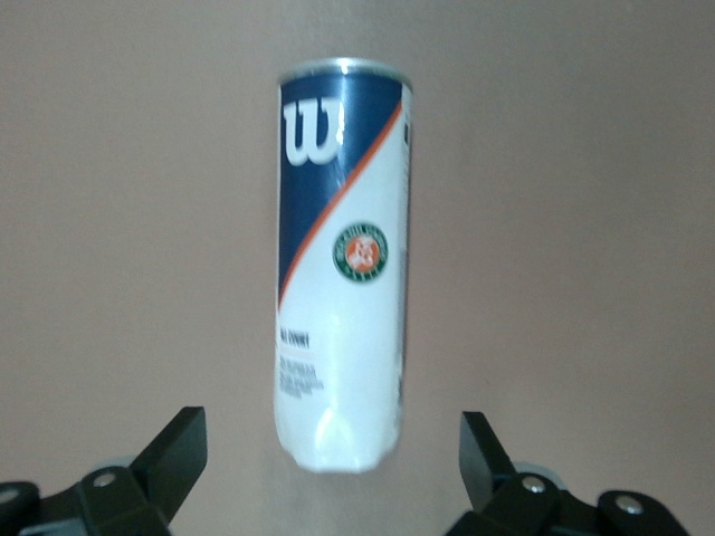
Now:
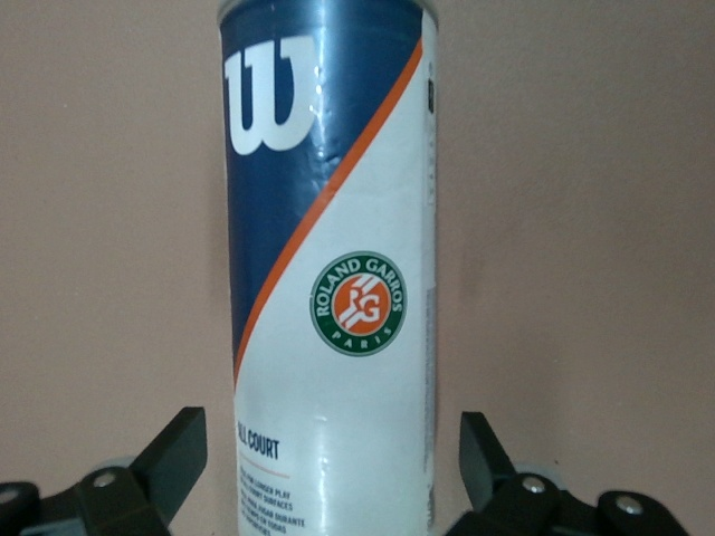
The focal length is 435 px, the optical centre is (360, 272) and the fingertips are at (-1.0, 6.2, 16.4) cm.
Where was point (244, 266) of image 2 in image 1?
[290, 228]
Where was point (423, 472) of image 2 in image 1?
[395, 363]
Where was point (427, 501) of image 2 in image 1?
[397, 385]
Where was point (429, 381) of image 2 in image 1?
[401, 306]
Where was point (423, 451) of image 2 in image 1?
[395, 349]
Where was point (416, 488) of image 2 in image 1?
[390, 371]
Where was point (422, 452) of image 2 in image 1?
[395, 350]
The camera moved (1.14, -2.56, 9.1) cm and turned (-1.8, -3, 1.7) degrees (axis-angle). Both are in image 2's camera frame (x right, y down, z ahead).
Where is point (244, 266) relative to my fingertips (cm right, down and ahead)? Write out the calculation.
Same point in image 1: (290, 228)
Lens distortion: small
Without the rotation = (290, 228) rotated by (1.8, 3, -1.7) degrees = (312, 216)
Parallax in x = 312 − 244 = 68 px
Pixels from centre = 312 − 360 = -48 px
Depth = (focal length × move right − pixels from centre × move ahead) ÷ parallax = (435 × 1.14 − (-48) × 9.1) ÷ 68 = (495.9 − (-436.8)) ÷ 68 = 932.7 ÷ 68 = 13.7 cm
Right of the camera = (x − centre x) × depth ÷ focal length = (244 − 360) × 13.7 ÷ 435 = -3.7 cm
Down from the camera = (y − centre y) × depth ÷ focal length = (266 − 272) × 13.7 ÷ 435 = -0.2 cm
From the fingertips = (right, down, depth) − fingertips = (-3.7, -0.2, 13.7) − (-1.0, 6.2, 16.4) = (-2.7, -6.4, -2.7) cm
Between the fingers? no
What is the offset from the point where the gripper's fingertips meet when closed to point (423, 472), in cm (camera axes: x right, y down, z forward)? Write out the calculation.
Same point in image 1: (395, 363)
Lens distortion: small
Without the rotation = (395, 363) rotated by (1.8, 3, -1.7) degrees = (420, 348)
Parallax in y = 348 − 472 = -124 px
Pixels from centre = 348 − 272 = 76 px
Depth = (focal length × move down − pixels from centre × move ahead) ÷ parallax = (435 × (-2.56) − 76 × 9.1) ÷ (-124) = (-1113.6 − 691.6) ÷ (-124) = -1805.2 ÷ (-124) = 14.6 cm
Right of the camera = (x − centre x) × depth ÷ focal length = (423 − 360) × 14.6 ÷ 435 = 2.1 cm
Down from the camera = (y − centre y) × depth ÷ focal length = (472 − 272) × 14.6 ÷ 435 = 6.7 cm
From the fingertips = (right, down, depth) − fingertips = (2.1, 6.7, 14.6) − (-1.0, 6.2, 16.4) = (3.1, 0.5, -1.8) cm
Between the fingers? maybe
